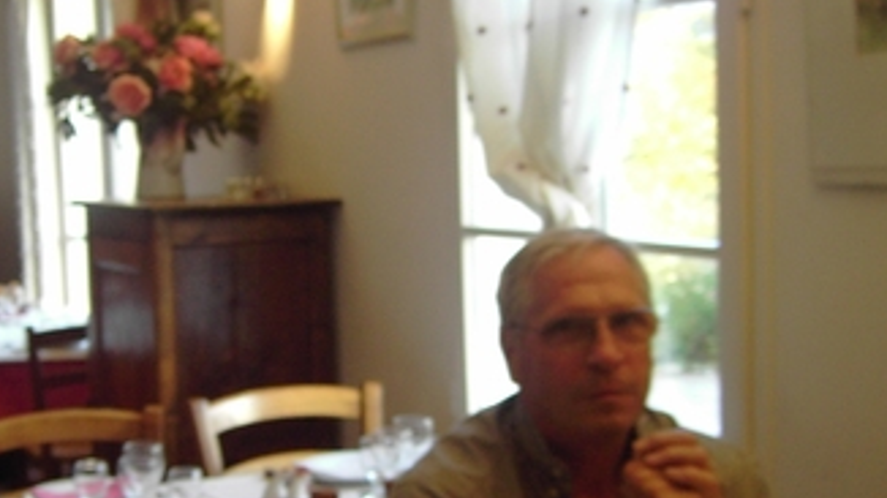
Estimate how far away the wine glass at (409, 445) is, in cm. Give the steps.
Edge pixels: (397, 414), (397, 475)
True span ~ 11.4 cm
Apparent span = 475 - 414 = 61 px
Focal length ~ 1650 px
Distance from the camera = focal length * true span / apparent span = 1650 * 11.4 / 61 = 308.4 cm
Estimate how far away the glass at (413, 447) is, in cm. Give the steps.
Edge pixels: (397, 414), (397, 476)
True span ~ 11.5 cm
Apparent span = 476 - 414 = 62 px
Distance from the camera = focal length * true span / apparent span = 1650 * 11.5 / 62 = 306.0 cm
